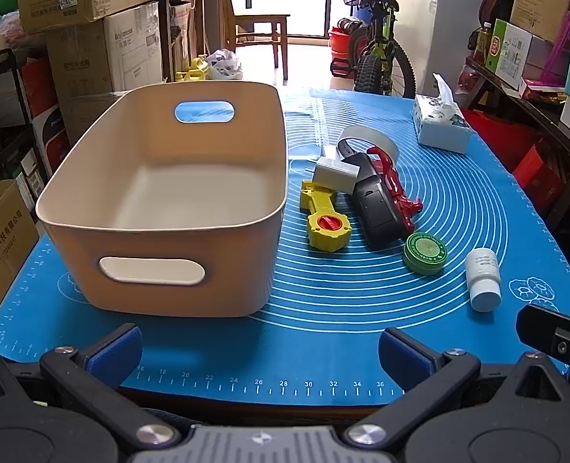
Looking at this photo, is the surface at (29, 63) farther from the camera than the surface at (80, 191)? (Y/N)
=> Y
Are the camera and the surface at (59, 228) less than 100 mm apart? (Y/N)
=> N
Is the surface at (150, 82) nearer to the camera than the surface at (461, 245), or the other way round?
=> the surface at (461, 245)
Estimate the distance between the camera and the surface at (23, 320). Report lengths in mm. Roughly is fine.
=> 283 mm
